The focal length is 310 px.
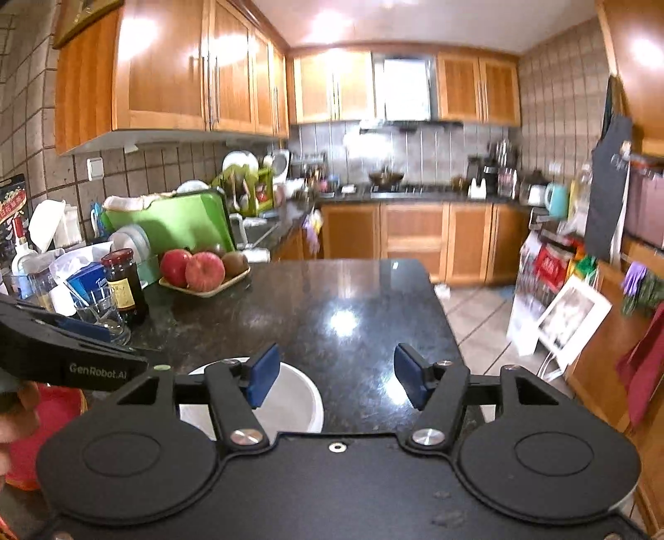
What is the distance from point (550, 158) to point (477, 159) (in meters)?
0.823

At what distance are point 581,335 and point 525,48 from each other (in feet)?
7.977

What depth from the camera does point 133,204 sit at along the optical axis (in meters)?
0.662

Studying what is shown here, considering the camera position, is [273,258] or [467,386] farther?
[273,258]

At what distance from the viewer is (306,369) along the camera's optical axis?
36.4 cm

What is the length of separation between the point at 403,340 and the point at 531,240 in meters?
2.242

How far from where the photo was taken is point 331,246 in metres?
2.674

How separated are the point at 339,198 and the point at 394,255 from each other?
2.214 ft

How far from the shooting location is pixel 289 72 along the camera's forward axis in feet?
7.721

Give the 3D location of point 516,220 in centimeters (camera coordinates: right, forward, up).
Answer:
(156.0, 238.3, 45.4)

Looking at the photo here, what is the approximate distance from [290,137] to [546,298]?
8.838 ft

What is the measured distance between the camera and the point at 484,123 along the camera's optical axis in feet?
8.525

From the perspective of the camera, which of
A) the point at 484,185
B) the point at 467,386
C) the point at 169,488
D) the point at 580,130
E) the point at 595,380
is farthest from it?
the point at 484,185

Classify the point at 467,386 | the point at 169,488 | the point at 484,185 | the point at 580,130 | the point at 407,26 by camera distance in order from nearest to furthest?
the point at 169,488, the point at 467,386, the point at 580,130, the point at 407,26, the point at 484,185

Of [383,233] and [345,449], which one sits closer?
[345,449]

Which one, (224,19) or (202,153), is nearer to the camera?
(224,19)

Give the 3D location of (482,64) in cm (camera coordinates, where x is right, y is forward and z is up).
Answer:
(130.3, 213.0, 189.1)

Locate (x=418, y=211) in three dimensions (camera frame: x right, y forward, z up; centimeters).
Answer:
(65.9, 248.8, 50.8)

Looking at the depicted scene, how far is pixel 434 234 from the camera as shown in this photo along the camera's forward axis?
255.1cm

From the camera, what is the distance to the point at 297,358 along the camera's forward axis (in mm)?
385

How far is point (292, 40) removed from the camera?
6.745 ft

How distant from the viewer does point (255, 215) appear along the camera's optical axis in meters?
1.920

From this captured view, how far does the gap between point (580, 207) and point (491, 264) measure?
1306 mm
